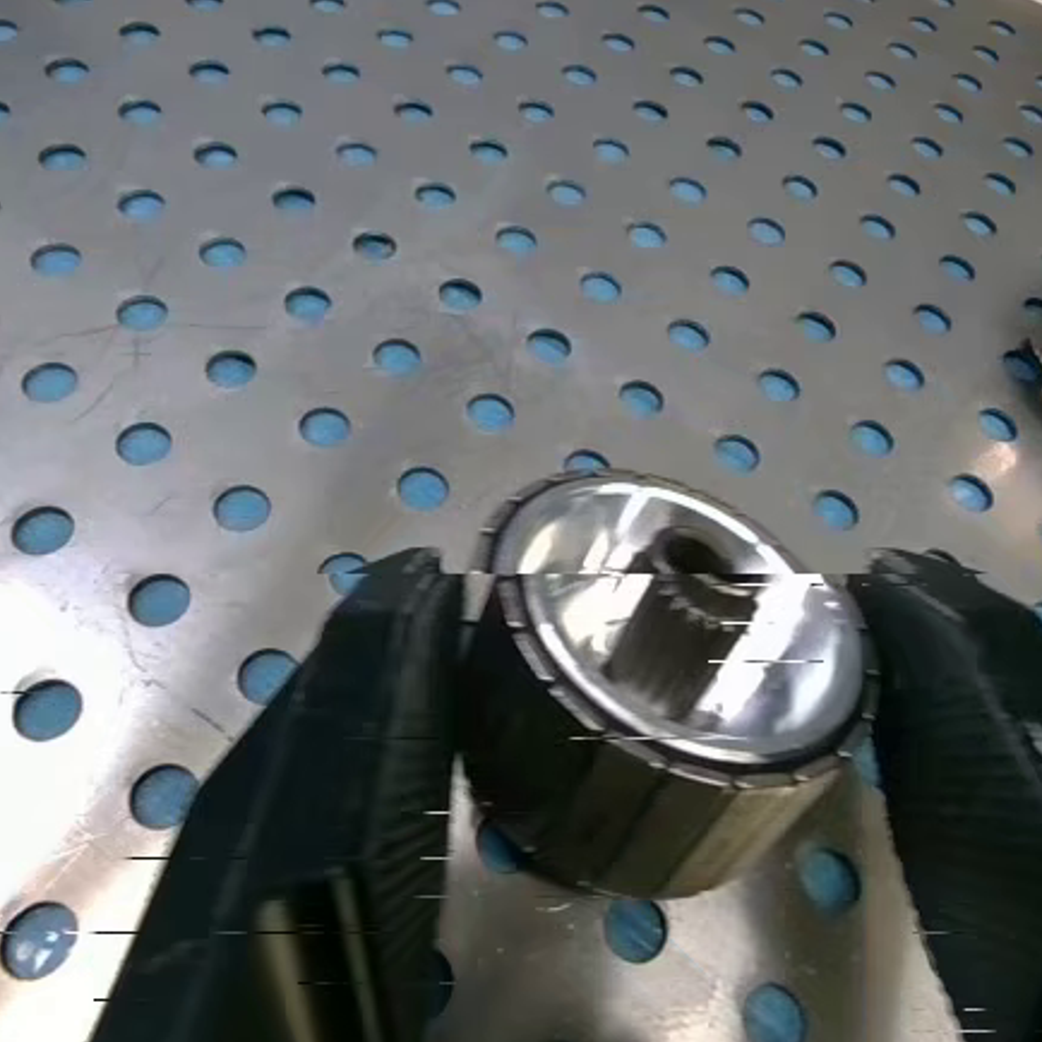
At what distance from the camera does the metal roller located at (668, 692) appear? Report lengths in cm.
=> 8.3 cm
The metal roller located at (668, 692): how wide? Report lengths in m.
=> 0.038 m
